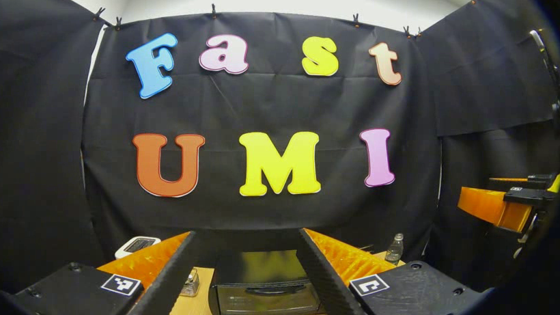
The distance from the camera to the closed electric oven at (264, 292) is 398 mm.
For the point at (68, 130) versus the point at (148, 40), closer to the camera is the point at (68, 130).
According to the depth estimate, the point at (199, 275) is 677 mm from the camera.
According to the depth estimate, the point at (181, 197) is 792 mm from the camera.
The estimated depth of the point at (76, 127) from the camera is 598 mm.
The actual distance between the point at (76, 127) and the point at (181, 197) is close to 581 mm.
